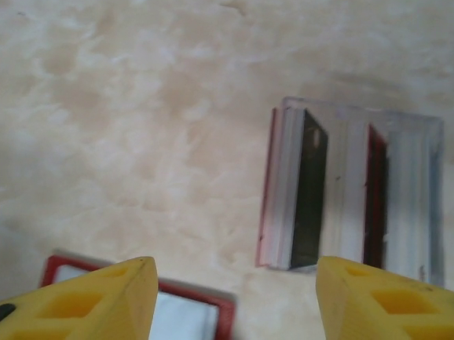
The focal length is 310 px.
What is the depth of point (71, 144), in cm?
27.9
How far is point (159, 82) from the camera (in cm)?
27.9
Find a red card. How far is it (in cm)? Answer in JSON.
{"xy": [374, 199], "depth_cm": 17.0}
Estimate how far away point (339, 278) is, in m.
0.075
